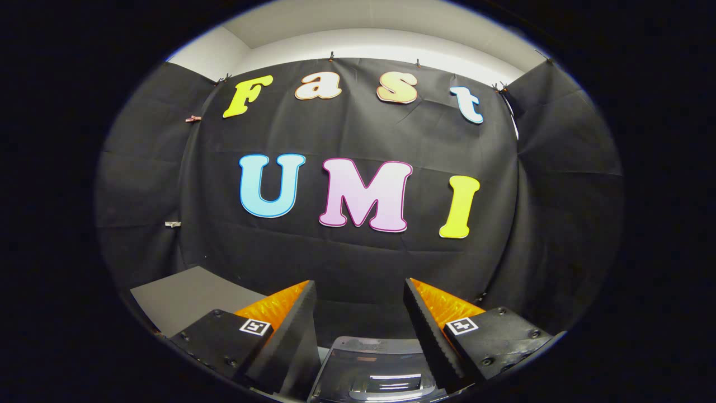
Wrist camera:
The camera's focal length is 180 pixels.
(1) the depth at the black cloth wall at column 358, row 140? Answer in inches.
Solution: 27.5
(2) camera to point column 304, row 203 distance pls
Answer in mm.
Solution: 720
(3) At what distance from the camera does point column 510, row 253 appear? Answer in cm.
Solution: 66.5
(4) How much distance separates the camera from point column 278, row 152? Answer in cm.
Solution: 69.6
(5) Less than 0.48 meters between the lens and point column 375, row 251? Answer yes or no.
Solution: No.
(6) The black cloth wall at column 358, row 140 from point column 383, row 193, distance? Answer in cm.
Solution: 26.9
